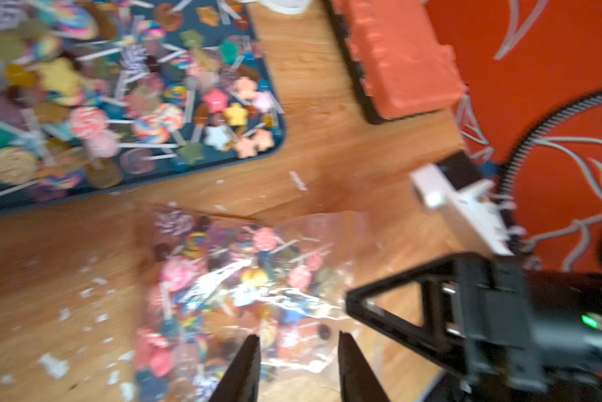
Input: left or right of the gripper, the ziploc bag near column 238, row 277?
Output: Left
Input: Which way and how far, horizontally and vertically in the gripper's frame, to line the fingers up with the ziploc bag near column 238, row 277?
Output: 5.2 cm left, 6.3 cm down
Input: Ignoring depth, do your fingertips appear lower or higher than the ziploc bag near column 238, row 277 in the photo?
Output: Lower
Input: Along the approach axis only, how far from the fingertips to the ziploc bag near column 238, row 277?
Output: 10.7 cm
